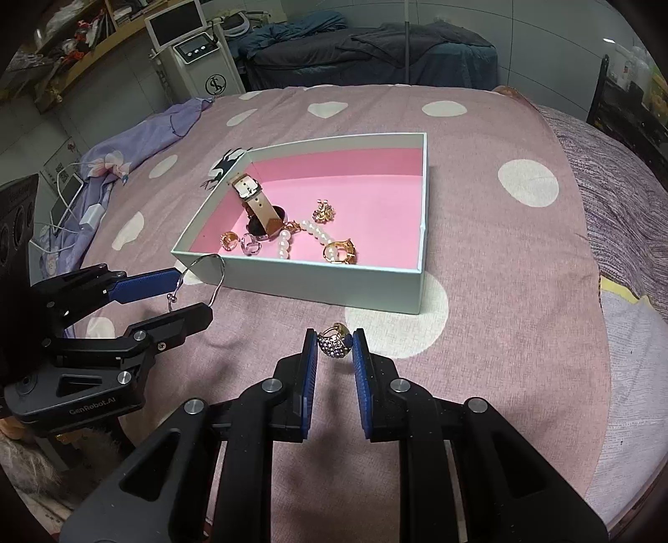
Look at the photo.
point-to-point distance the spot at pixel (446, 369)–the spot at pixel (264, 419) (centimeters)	11
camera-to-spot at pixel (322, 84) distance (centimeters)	95
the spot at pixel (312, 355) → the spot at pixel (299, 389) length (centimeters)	2
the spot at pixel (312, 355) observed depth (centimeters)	10
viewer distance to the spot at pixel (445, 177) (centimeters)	22
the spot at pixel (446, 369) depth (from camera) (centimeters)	13
